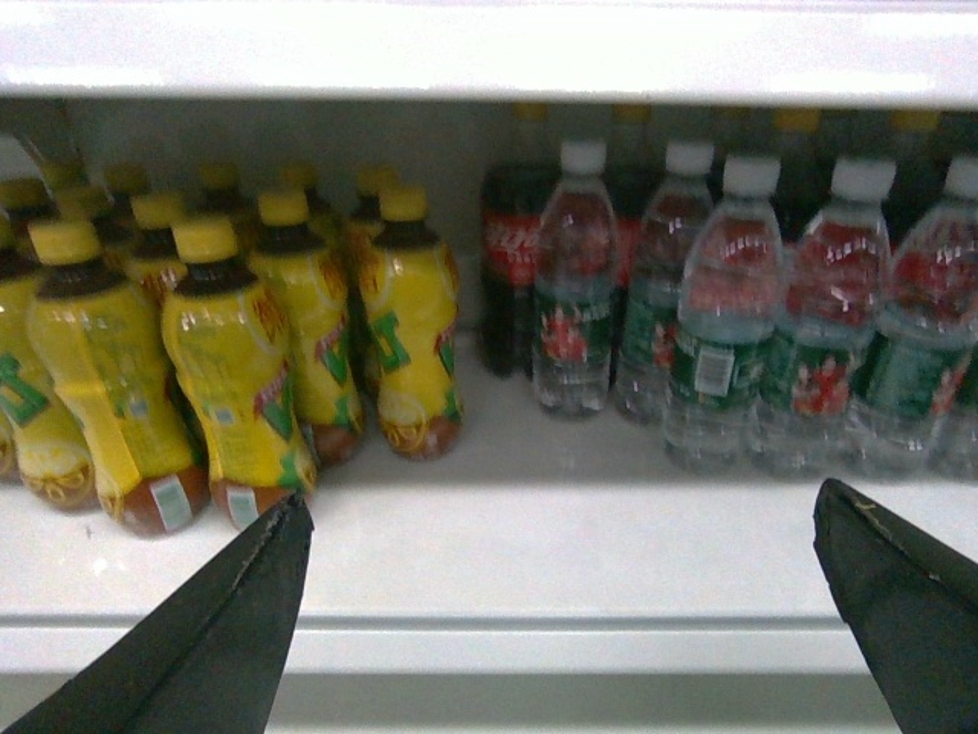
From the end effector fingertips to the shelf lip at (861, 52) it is 19.5 centimetres.
